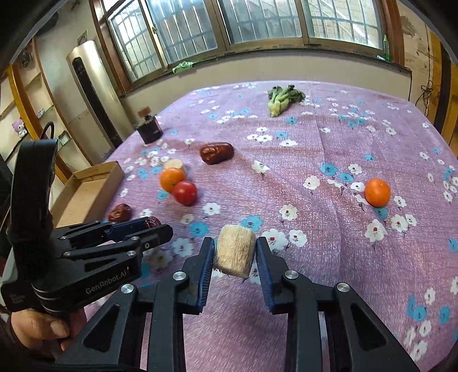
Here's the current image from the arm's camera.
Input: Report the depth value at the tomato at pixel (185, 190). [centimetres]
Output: Around 20.8 centimetres.
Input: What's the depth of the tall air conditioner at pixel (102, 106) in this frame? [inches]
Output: About 49.7 inches from the camera.
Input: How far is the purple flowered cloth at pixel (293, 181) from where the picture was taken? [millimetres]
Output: 202 millimetres or so.
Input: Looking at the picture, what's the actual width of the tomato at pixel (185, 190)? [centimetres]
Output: Approximately 3.2 centimetres.
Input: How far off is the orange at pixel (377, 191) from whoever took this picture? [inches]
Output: Approximately 5.6 inches.
